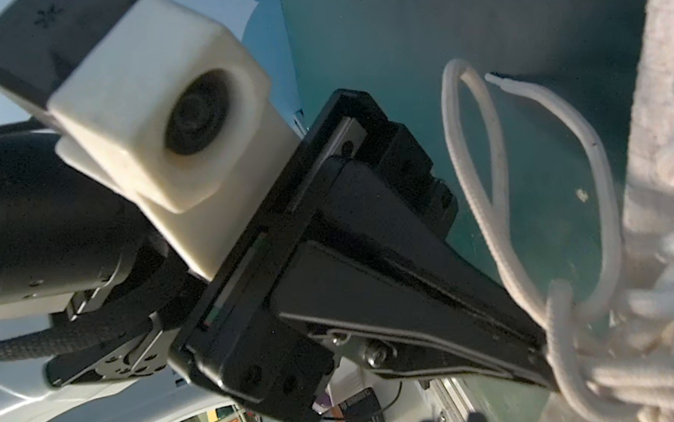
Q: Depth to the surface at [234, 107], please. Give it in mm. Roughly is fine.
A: About 126 mm.
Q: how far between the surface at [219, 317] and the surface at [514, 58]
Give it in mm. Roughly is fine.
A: About 143 mm.
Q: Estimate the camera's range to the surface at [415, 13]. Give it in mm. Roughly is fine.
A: About 274 mm.
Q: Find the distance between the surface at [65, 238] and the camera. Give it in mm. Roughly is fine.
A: About 192 mm.
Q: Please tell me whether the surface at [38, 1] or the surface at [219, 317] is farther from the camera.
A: The surface at [219, 317].
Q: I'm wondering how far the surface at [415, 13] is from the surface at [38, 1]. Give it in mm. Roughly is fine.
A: About 196 mm.
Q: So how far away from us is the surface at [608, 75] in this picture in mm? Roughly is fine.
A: About 151 mm.
